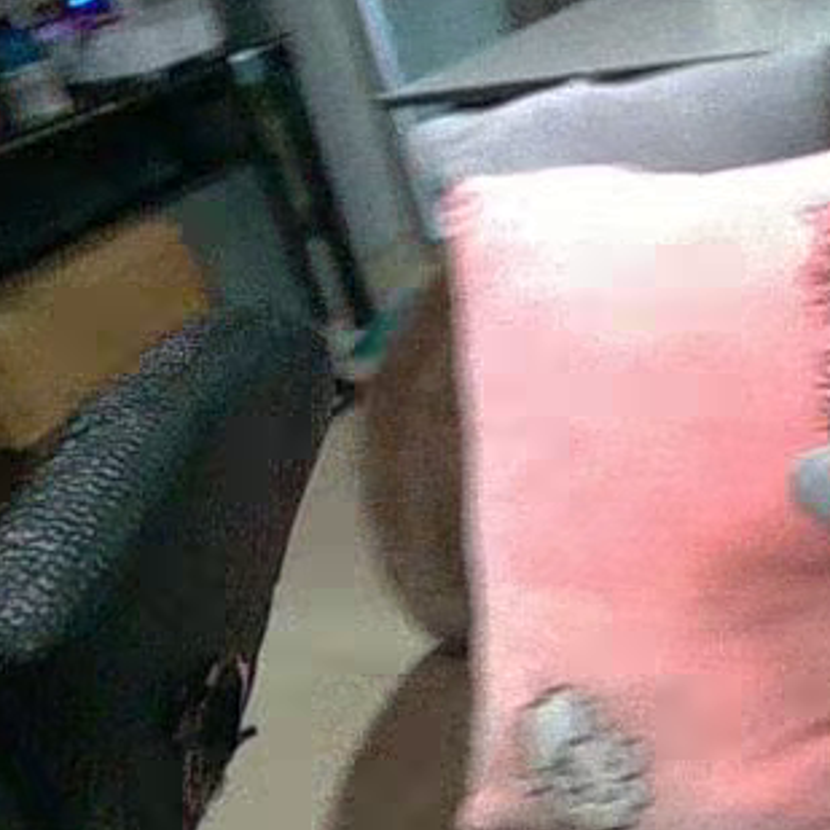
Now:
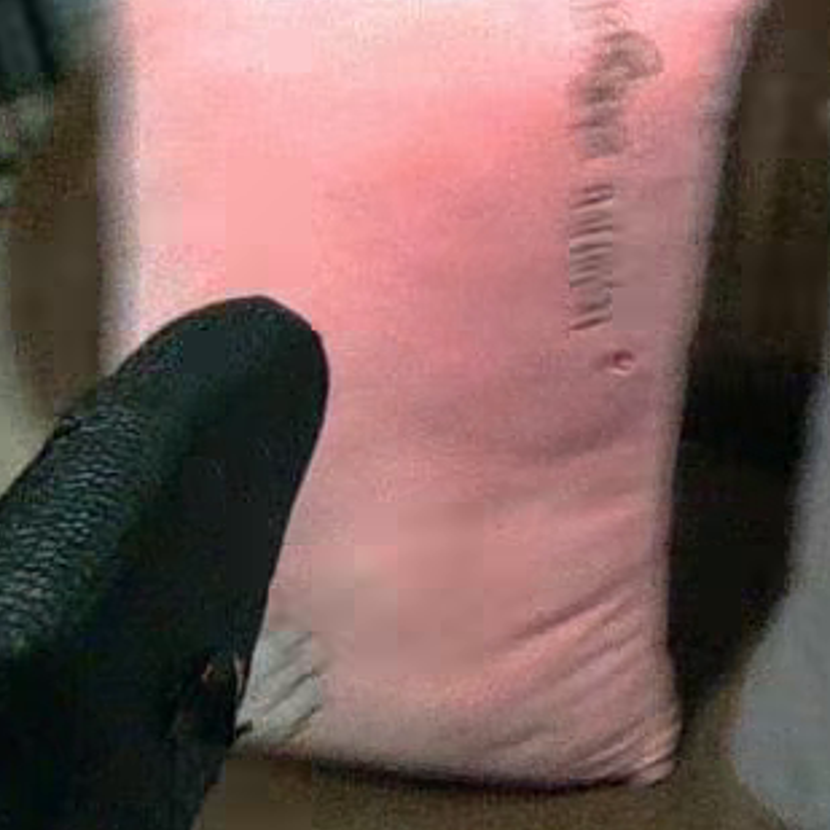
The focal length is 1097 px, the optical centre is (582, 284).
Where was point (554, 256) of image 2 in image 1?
[805, 410]
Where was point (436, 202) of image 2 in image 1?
[703, 378]
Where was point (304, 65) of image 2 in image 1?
[594, 283]
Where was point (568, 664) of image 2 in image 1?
out of view
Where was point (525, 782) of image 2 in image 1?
out of view
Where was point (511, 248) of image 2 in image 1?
[766, 409]
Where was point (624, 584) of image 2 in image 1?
out of view
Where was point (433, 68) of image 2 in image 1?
[692, 274]
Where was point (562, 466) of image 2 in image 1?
[828, 587]
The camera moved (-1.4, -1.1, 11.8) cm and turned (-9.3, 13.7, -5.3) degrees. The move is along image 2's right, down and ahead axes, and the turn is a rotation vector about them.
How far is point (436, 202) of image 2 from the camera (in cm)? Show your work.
Match in image 1: (703, 378)
Lens distortion: small
With the camera's turn undone = (703, 378) rotated by (9.3, -13.7, 5.3) degrees = (438, 198)
Disparity in y = 198 − 202 = -4 px, too small to triangulate
Depth ≈ 43.1 cm
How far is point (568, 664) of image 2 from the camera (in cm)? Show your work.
Match in image 1: out of view, so can't triangulate
Depth ≈ 47.2 cm
